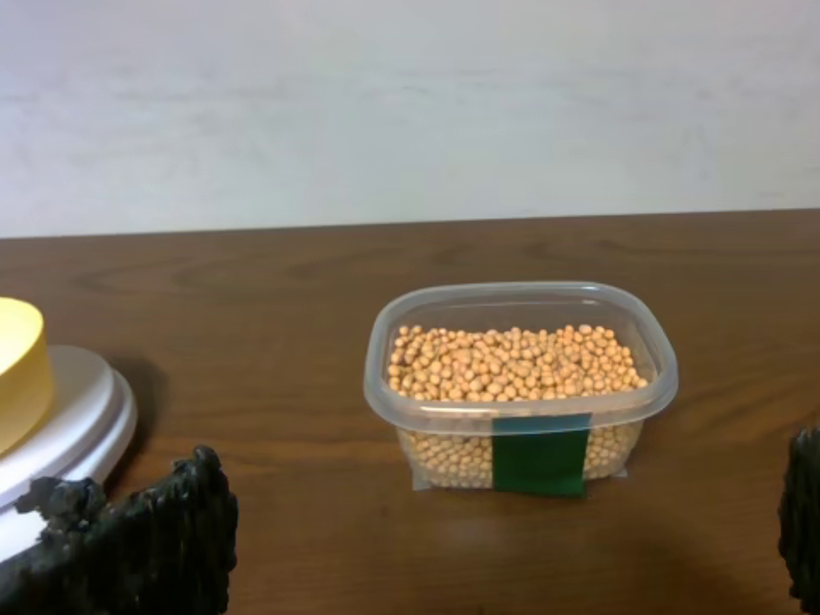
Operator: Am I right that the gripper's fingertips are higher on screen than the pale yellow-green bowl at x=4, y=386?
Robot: No.
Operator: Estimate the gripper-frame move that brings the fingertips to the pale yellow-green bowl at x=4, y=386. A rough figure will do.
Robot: Move the gripper 23 cm left, 7 cm down and 15 cm forward.
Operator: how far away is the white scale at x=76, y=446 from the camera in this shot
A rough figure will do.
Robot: I'd estimate 28 cm.
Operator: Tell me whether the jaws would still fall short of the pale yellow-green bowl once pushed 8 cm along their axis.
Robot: Yes
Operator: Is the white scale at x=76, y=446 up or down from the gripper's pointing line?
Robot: To aim directly at the white scale at x=76, y=446, the end effector must shift, in its own frame, down.
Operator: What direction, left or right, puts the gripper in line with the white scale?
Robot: Should be left.
